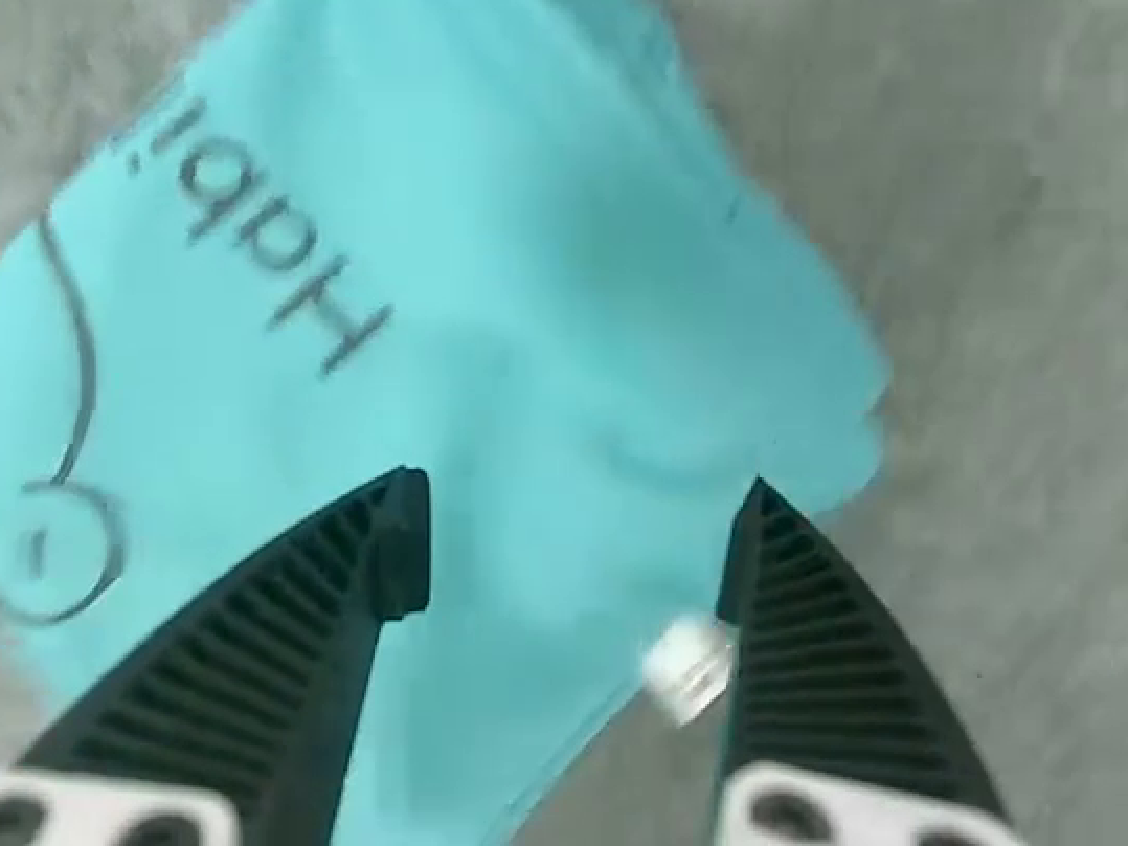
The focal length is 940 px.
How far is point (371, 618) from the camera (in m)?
0.11
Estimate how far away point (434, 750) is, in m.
0.20
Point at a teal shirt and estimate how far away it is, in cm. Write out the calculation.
Location: (436, 260)
Opposite edges: (127, 131), (647, 654)
Apparent size = √((647 − 127)² + (654 − 131)²) = 738 px
Actual size ≈ 15.0 cm
Depth = focal length × actual size ÷ apparent size = 940 × 15.0 ÷ 738 = 19.1 cm
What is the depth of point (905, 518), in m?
0.20
